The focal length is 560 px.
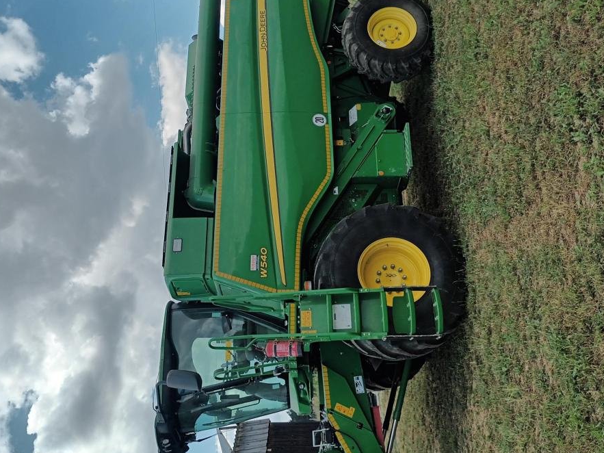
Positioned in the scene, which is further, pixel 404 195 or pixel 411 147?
pixel 404 195

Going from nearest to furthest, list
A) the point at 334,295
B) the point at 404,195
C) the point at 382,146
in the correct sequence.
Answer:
the point at 334,295
the point at 382,146
the point at 404,195

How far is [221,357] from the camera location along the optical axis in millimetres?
5584

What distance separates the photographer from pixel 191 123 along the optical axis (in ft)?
20.0

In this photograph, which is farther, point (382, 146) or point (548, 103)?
point (382, 146)

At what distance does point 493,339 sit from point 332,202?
5.97ft

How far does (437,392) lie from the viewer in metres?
5.90

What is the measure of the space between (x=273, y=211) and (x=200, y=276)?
3.01 feet

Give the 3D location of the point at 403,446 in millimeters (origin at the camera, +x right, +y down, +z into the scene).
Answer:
(1386, 3001, 7955)

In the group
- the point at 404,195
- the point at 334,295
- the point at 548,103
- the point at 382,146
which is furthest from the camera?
the point at 404,195

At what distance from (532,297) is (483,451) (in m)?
1.56

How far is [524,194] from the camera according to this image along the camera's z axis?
13.3ft

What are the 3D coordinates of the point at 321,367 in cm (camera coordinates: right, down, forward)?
(18, 133, 543)

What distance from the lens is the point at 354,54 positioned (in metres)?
5.40

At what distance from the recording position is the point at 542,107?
388cm

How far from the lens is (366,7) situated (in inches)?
217

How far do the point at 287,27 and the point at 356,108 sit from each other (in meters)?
1.07

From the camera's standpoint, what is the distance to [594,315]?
131 inches

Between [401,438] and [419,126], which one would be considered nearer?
[419,126]

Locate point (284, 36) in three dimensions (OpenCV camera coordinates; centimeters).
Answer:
(-18, -189, 548)

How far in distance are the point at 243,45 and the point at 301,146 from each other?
4.11 feet

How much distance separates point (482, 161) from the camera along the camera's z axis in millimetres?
4707

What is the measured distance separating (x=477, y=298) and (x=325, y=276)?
1.23m
